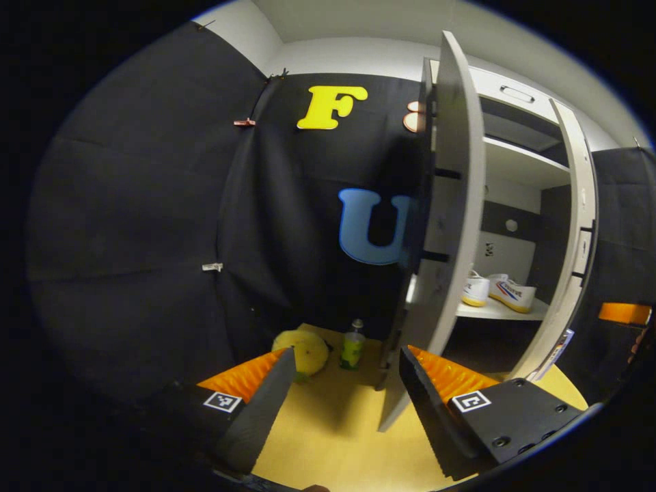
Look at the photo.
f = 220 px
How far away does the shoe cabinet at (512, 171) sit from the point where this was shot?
The shoe cabinet at (512, 171) lies at roughly 464 mm from the camera.
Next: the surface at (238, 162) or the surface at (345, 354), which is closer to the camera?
The nearer to the camera, of the surface at (238, 162) and the surface at (345, 354), is the surface at (345, 354).
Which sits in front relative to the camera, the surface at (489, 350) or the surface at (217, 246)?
Comparing the surface at (489, 350) with the surface at (217, 246), the nearer to the camera is the surface at (489, 350).
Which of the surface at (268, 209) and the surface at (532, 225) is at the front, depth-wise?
Comparing the surface at (268, 209) and the surface at (532, 225), the smaller distance from the camera belongs to the surface at (532, 225).
